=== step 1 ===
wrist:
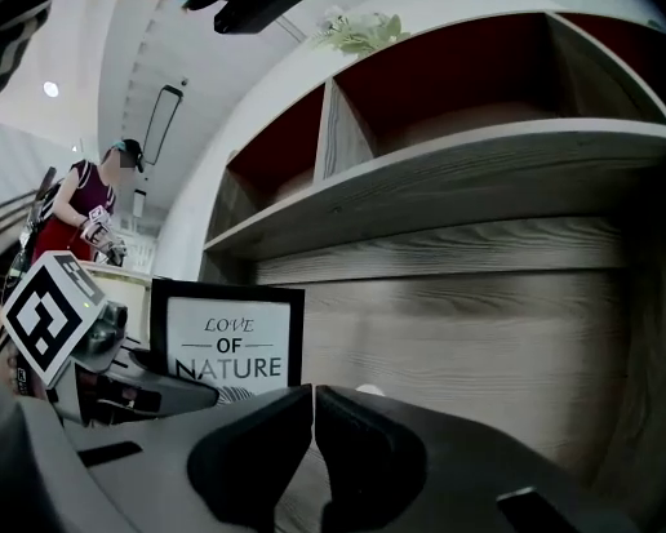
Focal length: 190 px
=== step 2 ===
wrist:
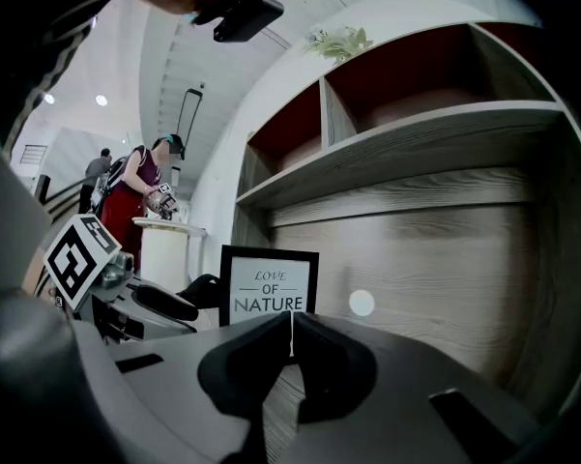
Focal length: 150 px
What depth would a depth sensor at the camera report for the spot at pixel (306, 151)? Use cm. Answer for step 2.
I'd say 42.0 centimetres.

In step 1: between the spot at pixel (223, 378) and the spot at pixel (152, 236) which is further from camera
I'd go with the spot at pixel (152, 236).

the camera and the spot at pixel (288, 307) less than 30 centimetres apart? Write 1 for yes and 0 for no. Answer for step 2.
1

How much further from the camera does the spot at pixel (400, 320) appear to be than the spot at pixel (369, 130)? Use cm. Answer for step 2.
The spot at pixel (400, 320) sits 4.3 centimetres further back.

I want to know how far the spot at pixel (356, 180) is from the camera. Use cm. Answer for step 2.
Somewhere near 23.9 centimetres.

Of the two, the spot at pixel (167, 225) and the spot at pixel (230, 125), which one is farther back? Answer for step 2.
My answer is the spot at pixel (230, 125).

